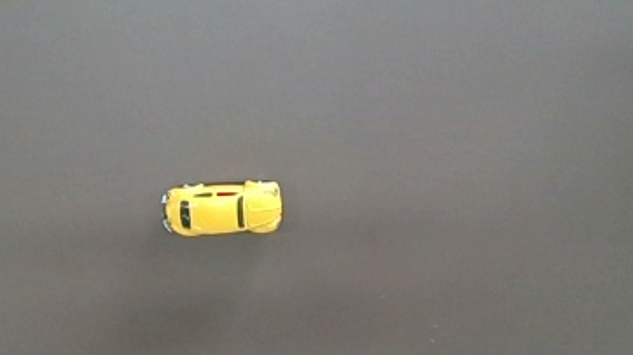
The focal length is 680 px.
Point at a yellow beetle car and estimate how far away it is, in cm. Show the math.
Pixel: (196, 207)
Opposite edges: (163, 209), (282, 206)
Span in the image = sqrt((282 - 163)**2 + (209 - 206)**2) = 119 px
Physical span ~ 10.8 cm
Distance from the camera = focal length * physical span / span in the image = 680 * 10.8 / 119 = 61.7 cm
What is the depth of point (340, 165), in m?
0.629
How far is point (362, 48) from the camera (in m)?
0.605
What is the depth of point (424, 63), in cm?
60.8
